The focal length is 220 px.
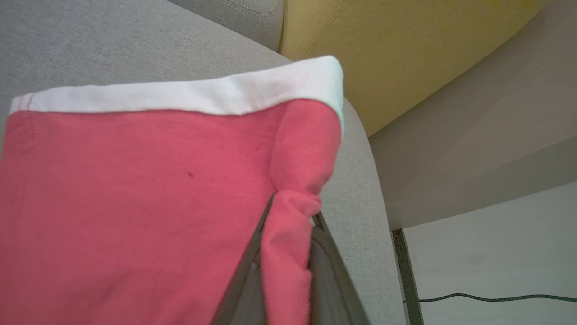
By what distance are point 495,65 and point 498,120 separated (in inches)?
4.09

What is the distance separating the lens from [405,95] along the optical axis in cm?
44.9

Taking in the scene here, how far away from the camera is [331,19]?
33.7 centimetres

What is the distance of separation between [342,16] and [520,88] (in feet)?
1.054

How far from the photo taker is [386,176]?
1.774ft

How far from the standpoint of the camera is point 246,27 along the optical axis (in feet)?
1.233

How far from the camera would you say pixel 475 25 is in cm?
32.7

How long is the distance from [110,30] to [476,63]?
54.6 cm

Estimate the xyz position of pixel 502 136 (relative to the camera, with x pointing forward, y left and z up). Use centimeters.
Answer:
(36.7, -36.7, 7.5)

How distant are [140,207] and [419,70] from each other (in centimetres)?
47.0

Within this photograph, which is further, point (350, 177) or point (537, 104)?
point (537, 104)

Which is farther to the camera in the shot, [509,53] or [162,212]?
[509,53]

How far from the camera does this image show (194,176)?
0.172m

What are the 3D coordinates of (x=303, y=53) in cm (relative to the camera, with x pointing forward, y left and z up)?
(38.9, -2.5, 22.3)

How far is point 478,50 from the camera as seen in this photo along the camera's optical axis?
367 mm

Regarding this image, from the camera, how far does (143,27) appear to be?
202mm

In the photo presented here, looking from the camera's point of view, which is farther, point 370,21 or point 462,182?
point 462,182

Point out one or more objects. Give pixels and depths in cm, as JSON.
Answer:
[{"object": "white hem", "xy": [203, 95], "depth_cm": 19.7}]
